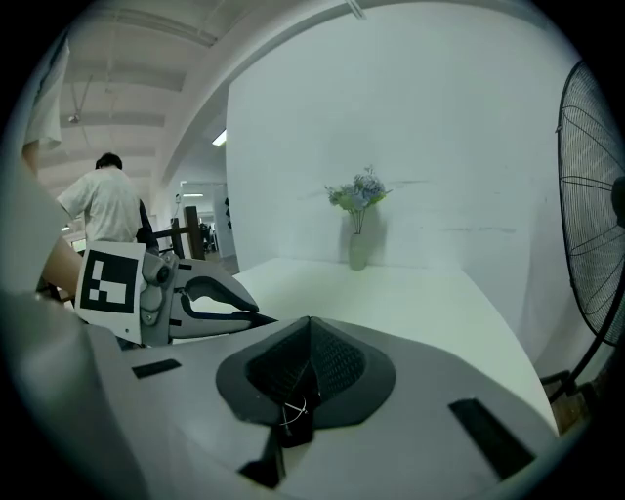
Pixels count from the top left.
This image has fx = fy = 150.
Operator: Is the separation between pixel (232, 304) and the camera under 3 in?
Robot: No.
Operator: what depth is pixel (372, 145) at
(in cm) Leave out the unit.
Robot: 43.0
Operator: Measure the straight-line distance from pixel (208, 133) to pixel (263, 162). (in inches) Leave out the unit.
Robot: 128.8
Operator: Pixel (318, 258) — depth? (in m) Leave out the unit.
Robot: 0.634
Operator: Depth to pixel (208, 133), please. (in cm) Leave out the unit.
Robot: 232.0
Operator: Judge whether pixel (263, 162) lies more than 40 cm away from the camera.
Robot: Yes.
